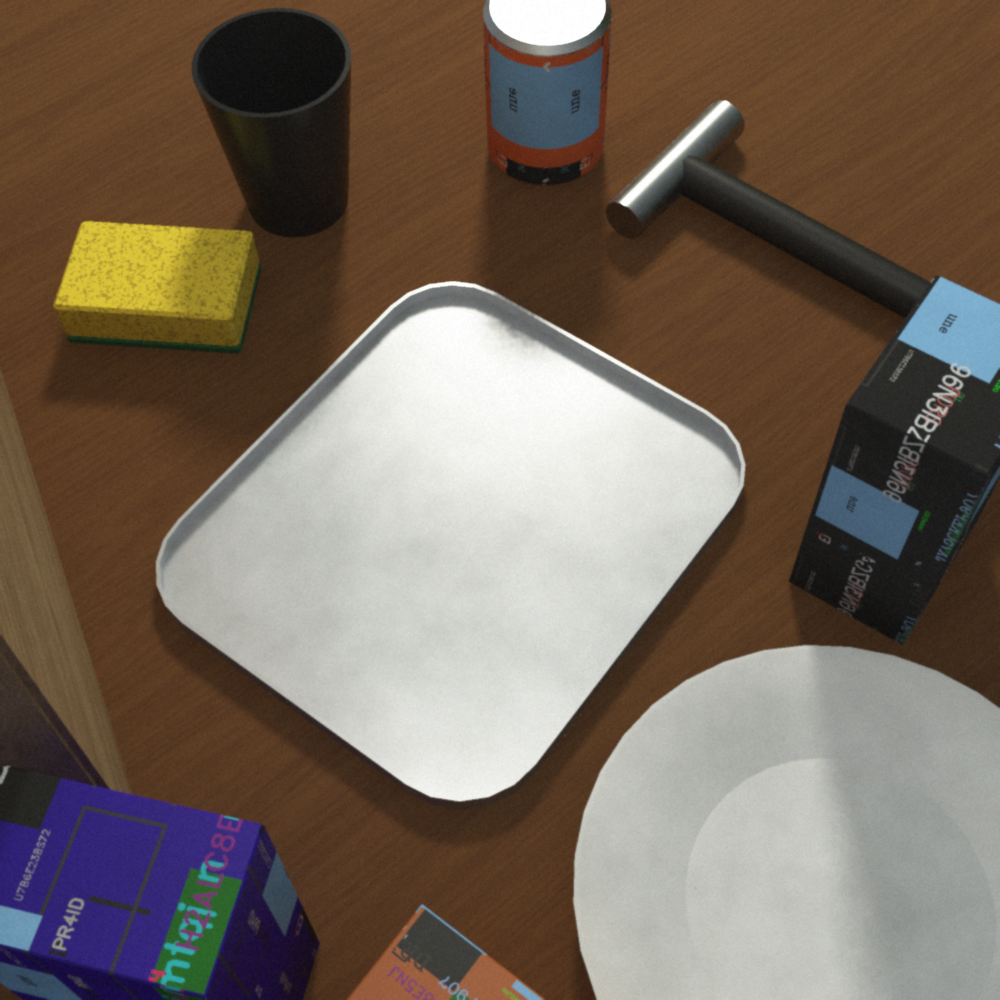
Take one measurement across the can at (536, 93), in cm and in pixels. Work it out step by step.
True size ≈ 7.1 cm
Endpoints: (486, 93), (606, 93)
Size in pixels = 606 - 486 = 120 px
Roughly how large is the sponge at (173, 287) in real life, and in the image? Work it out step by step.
True size ≈ 10.8 cm
Endpoints: (62, 280), (254, 293)
Size in pixels = √((254 - 62)² + (293 - 280)²) = 192 px
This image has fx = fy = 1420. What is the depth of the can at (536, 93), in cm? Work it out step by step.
Distance = focal length × true size / size in pixels = 1420 × 7.1 / 120 = 84.0 cm
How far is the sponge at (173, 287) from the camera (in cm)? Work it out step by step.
Distance = focal length × true size / size in pixels = 1420 × 10.8 / 192 = 79.9 cm
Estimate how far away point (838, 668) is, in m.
0.688
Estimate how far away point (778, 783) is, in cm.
67.3
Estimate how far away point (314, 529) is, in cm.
75.4
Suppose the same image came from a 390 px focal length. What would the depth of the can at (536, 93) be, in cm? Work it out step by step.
Distance = focal length × true size / size in pixels = 390 × 7.1 / 120 = 23.1 cm
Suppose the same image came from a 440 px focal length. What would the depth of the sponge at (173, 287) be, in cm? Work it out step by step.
Distance = focal length × true size / size in pixels = 440 × 10.8 / 192 = 24.8 cm
